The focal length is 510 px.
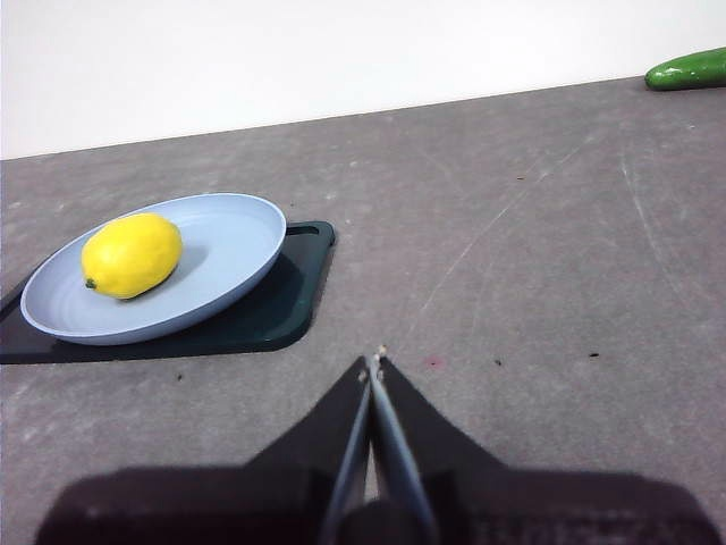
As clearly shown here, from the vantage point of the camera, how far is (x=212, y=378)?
1.028ft

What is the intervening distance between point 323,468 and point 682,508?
47 millimetres

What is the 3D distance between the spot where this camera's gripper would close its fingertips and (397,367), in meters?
0.18

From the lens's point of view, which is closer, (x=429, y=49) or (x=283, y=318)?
(x=283, y=318)

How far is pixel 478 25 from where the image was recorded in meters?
0.67

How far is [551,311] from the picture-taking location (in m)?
0.32

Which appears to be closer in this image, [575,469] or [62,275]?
[575,469]

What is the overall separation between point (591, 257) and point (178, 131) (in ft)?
2.11

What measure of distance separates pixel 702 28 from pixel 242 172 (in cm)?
61.2

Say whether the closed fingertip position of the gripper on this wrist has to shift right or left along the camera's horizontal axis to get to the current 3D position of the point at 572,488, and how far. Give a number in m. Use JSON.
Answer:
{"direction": "right", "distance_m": 0.021}

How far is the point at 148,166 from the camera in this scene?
2.226ft

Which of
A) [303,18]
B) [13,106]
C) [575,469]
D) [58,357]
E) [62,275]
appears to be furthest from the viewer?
[13,106]

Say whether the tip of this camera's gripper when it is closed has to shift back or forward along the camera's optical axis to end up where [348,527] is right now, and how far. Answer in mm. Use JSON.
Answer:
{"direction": "back", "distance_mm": 44}

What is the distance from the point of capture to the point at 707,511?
0.20m

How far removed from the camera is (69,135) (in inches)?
31.14

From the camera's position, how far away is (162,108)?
0.76m

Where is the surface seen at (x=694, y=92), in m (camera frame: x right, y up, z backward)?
(0.378, 0.209, -0.601)

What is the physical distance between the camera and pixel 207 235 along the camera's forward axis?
17.70 inches

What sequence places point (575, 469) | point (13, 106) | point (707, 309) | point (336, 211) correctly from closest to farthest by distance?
point (575, 469), point (707, 309), point (336, 211), point (13, 106)

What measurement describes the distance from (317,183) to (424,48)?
0.28 m

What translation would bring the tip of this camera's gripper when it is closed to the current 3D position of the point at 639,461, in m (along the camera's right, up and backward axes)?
(0.117, -0.054, -0.104)

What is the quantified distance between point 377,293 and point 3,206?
53.8cm

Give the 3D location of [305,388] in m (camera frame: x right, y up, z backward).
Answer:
(-0.038, -0.068, -0.294)

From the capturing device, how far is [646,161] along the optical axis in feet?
1.55

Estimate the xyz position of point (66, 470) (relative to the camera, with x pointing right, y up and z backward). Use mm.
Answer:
(-161, -105, -271)

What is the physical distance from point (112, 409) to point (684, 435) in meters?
0.30

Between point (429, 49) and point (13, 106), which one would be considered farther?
point (13, 106)
